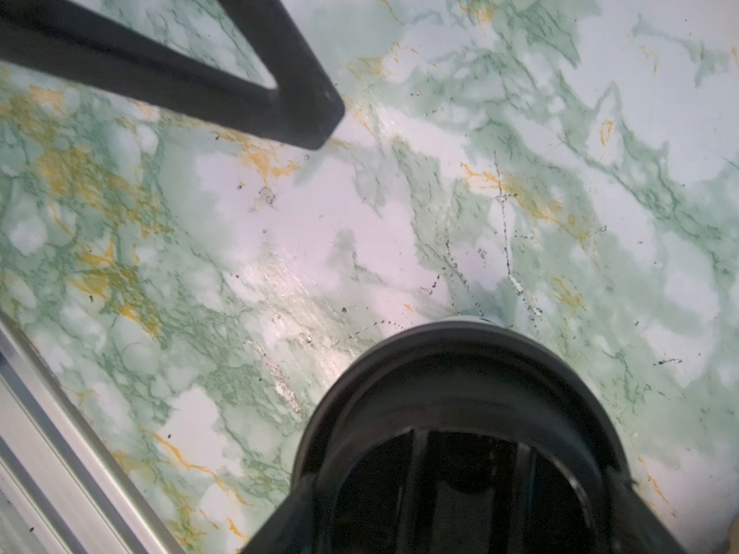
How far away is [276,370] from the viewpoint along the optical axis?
0.221 metres

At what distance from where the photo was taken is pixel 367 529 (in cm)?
8.7

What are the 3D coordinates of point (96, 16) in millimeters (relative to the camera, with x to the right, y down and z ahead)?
(-53, -49, 89)

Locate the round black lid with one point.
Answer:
[459,465]

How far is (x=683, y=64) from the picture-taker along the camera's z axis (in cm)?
16.7

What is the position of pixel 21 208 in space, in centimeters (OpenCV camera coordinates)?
(-18.0, -3.4, 24.4)

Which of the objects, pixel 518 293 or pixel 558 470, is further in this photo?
pixel 518 293

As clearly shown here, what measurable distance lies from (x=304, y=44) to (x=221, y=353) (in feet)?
0.576

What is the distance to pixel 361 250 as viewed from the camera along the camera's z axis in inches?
8.17

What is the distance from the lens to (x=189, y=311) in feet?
0.752

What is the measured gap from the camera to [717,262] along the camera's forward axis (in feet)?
0.551

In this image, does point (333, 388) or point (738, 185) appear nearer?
point (333, 388)

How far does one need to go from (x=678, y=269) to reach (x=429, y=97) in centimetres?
15.4

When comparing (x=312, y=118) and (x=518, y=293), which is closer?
(x=312, y=118)

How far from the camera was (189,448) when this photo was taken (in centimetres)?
23.4

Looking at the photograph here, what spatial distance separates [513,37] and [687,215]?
124 mm

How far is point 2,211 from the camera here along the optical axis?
9.71 inches

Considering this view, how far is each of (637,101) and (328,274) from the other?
18.0 cm
